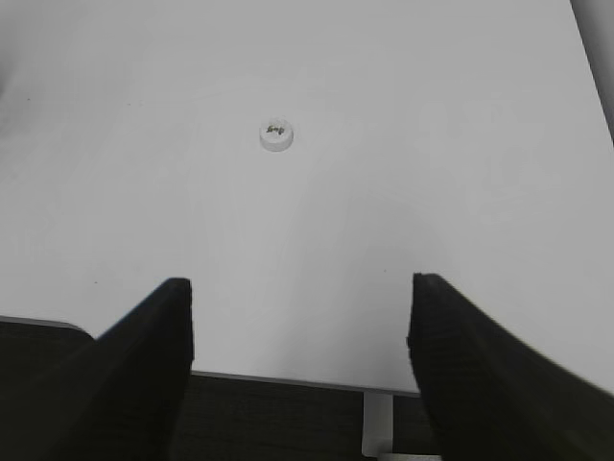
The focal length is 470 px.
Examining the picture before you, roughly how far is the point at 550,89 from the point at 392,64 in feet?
0.524

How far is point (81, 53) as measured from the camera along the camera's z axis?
486 millimetres

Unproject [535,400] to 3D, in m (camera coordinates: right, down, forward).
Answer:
(0.033, 0.027, 0.069)

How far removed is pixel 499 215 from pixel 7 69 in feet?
1.604

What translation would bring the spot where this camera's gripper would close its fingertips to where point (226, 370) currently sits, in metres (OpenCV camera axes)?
(-0.057, 0.086, 0.212)

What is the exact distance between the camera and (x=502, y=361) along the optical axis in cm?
8.0

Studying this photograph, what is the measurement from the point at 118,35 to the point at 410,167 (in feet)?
1.100

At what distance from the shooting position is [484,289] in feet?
1.214

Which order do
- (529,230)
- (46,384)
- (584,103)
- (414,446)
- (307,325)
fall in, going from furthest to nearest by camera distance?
(414,446), (584,103), (529,230), (307,325), (46,384)

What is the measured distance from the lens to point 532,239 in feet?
1.292

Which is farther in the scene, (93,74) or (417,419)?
(417,419)

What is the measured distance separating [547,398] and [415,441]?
1.221m

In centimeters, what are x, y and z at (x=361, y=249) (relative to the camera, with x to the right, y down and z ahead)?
(4.3, 3.0, 38.4)

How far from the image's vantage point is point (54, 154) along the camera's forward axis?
0.421m

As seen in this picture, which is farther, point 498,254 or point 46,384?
point 498,254

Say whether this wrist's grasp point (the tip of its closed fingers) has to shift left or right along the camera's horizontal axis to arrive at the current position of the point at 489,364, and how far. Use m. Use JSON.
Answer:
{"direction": "right", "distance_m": 0.031}

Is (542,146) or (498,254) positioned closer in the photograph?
(498,254)

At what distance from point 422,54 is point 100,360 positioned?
48.7cm

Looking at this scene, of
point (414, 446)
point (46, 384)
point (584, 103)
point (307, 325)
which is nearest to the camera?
point (46, 384)

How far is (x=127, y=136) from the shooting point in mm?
434

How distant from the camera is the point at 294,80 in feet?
1.562

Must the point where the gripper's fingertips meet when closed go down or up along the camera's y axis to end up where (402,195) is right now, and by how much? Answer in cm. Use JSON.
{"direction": "up", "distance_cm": 4.0}

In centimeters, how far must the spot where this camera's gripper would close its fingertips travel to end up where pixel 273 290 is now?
24.7

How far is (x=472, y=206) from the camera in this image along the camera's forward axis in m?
0.408

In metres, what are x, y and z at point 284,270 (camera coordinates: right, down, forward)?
(-0.020, 0.046, 0.373)

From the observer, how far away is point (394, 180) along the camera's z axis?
41.9 centimetres

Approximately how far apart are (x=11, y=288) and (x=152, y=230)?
0.108 meters
